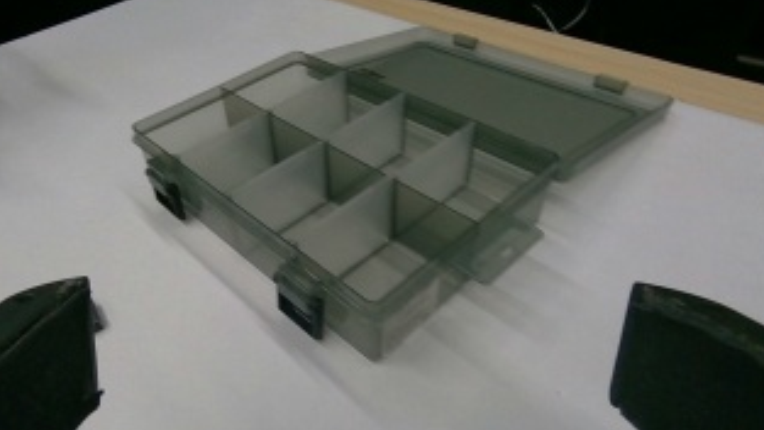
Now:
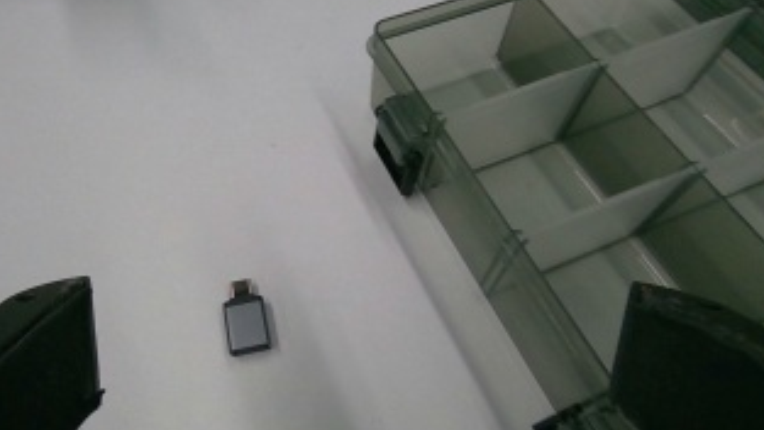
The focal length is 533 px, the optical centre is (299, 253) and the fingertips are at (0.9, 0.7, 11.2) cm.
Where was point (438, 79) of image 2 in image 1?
[185, 148]
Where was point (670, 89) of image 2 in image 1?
[336, 124]
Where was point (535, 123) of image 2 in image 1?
[252, 157]
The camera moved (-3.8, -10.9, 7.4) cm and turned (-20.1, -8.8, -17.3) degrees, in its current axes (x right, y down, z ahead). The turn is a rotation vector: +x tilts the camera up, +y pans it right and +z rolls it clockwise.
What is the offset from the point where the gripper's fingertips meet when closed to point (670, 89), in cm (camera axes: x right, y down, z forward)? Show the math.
Same point in image 1: (336, 124)
Lens distortion: small
Corrected for the turn = (336, 124) rotated by (20.1, 8.8, 17.3) degrees = (509, -72)
Disparity in x = 509 - 670 = -161 px
Pixels from centre = 509 - 299 = 210 px
Depth = (focal length * move right - pixels from centre * move ahead) / disparity = (533 * (-3.8) - 210 * 7.4) / (-161) = (-2025.4 - 1554) / (-161) = -3579.4 / (-161) = 22.2 cm
Right of the camera ~ 15.6 cm
Down from the camera ~ -6.9 cm
Offset = (right, down, depth) - fingertips = (15.6, -6.9, 22.2) - (0.9, 0.7, 11.2) = (14.7, -7.6, 11.0) cm
Would closing now pinch that exact spot? no
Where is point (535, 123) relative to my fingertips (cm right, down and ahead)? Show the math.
Same point in image 1: (252, 157)
Lens distortion: small
Corrected for the turn = (252, 157) rotated by (20.1, 8.8, 17.3) degrees = (399, -55)
Disparity in y = -55 - 123 = -178 px
Pixels from centre = -55 - 253 = -308 px
Depth = (focal length * move down - pixels from centre * move ahead) / disparity = (533 * (-10.9) - (-308) * 7.4) / (-178) = (-5809.7 - (-2279.2)) / (-178) = -3530.5 / (-178) = 19.8 cm
Right of the camera ~ 8.9 cm
Down from the camera ~ -4.9 cm
Offset = (right, down, depth) - fingertips = (8.9, -4.9, 19.8) - (0.9, 0.7, 11.2) = (8.0, -5.6, 8.6) cm
Would closing now pinch that exact spot? no
